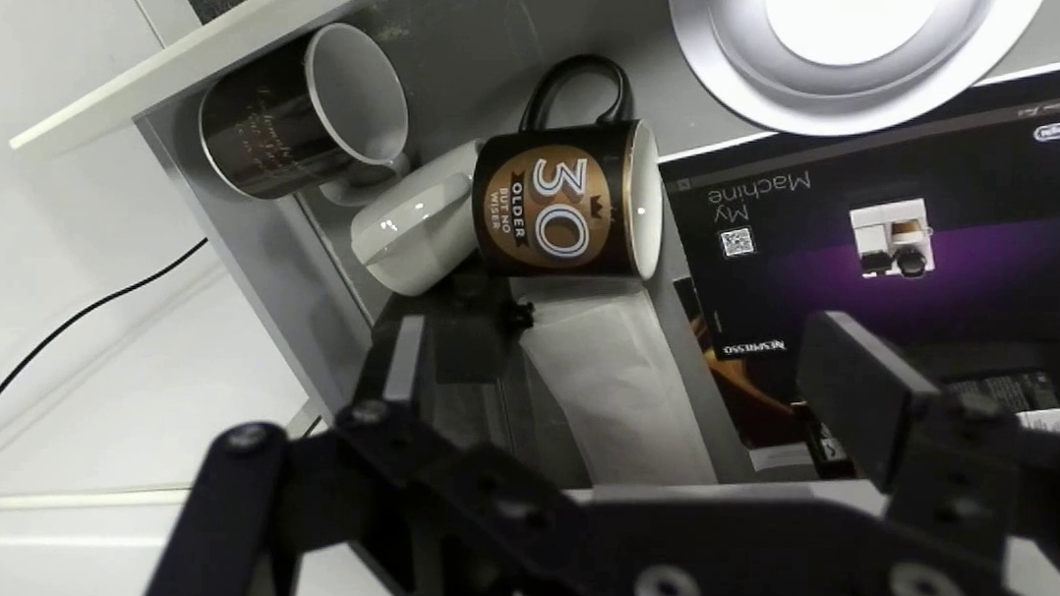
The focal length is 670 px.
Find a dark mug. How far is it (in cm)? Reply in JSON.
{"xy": [564, 186], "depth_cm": 35.2}
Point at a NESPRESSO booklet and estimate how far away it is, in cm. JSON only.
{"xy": [927, 225], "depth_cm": 36.9}
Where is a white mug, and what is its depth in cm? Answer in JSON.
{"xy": [416, 225], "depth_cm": 41.4}
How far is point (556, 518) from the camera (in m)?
0.083
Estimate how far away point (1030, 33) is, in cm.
31.6
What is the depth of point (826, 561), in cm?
7.4
